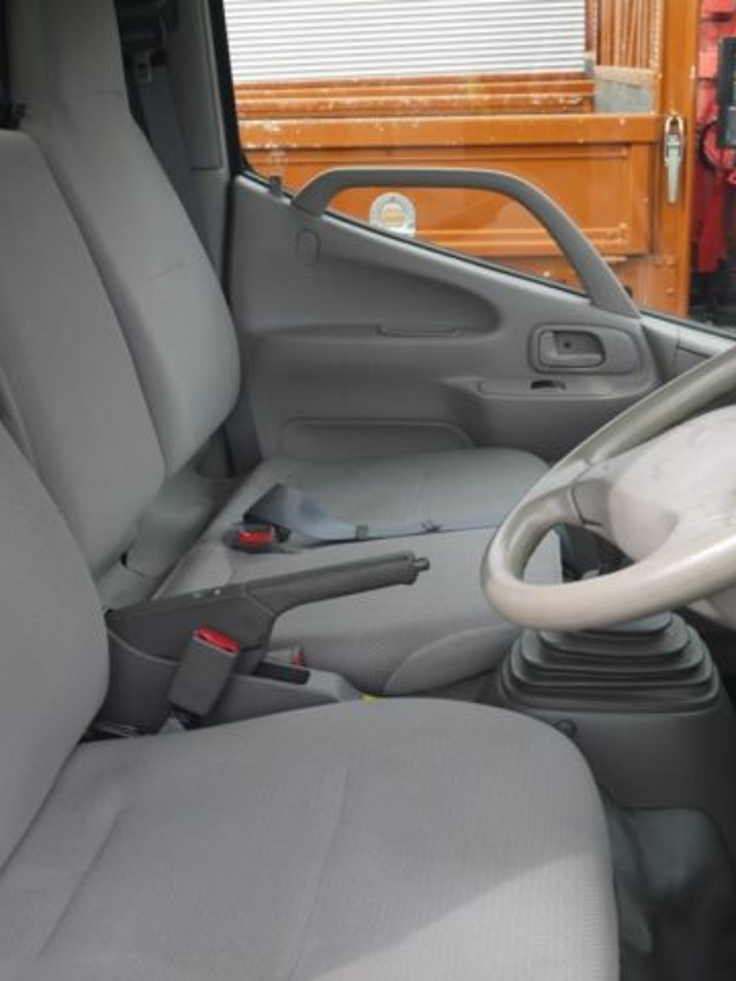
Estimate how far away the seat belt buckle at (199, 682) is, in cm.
128.0
